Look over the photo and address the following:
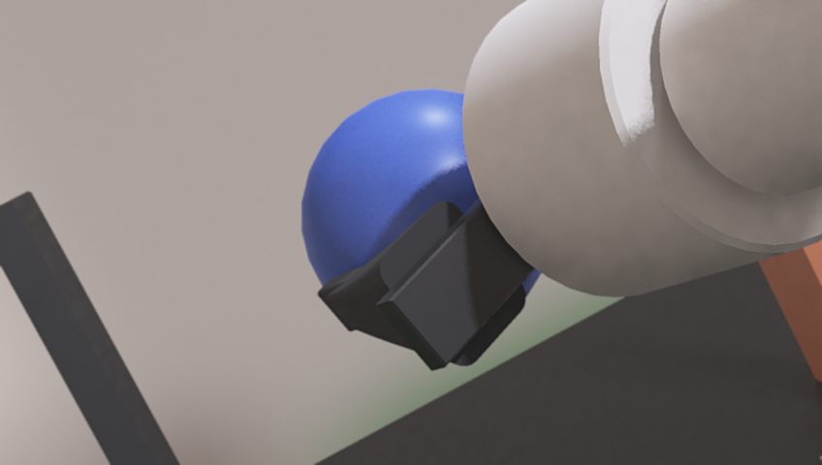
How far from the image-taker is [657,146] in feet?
0.897

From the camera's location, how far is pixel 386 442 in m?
4.737

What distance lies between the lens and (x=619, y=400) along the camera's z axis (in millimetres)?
4011

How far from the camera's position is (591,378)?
14.172 ft

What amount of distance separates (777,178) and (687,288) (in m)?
4.507

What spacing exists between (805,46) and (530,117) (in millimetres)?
59

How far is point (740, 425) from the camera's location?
3.430 metres

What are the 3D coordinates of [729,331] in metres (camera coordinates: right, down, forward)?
(0.763, 0.238, 4.109)

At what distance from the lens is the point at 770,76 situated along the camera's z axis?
25.3cm

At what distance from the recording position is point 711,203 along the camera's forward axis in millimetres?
276

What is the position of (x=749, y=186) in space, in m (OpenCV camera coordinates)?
(0.054, -0.007, 0.276)

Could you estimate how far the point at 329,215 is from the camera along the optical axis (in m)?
0.366

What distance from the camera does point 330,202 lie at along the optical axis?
0.366 metres

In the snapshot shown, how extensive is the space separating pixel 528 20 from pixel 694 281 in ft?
14.838

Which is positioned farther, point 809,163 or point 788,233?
point 788,233

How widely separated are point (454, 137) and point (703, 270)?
0.083 metres

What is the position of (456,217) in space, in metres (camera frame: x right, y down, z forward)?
(0.008, -0.003, 0.315)

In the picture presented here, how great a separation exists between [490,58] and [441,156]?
0.053 meters

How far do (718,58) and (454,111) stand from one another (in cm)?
11.3

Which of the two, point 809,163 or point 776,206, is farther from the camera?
point 776,206
